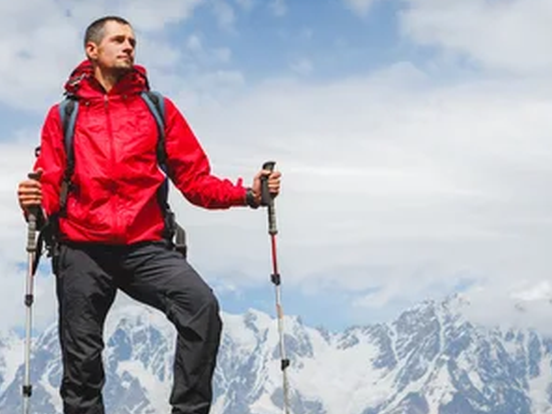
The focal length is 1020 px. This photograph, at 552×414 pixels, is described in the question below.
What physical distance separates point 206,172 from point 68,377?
279 cm

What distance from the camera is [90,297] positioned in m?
11.5

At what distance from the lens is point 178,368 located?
11.4 m

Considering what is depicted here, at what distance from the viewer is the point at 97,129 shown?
37.7ft

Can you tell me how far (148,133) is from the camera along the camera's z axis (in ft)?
37.9

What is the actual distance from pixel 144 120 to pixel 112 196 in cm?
95

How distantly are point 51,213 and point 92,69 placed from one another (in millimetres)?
1687

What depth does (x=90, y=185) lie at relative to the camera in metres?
11.3

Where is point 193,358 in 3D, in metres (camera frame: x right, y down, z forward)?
(-0.89, 1.63, 11.18)

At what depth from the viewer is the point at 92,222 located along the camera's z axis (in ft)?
37.2

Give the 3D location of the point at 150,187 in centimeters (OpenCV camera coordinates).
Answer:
(-139, -22, 1148)

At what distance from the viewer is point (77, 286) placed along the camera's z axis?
11482 mm

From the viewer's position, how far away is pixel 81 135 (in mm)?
11524

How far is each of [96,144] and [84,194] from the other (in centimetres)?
57

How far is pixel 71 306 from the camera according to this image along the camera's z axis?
37.8 feet

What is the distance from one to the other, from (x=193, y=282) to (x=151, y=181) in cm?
122

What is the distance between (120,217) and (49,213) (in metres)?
0.89

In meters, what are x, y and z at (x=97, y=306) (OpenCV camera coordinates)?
(-2.00, 1.12, 11.75)
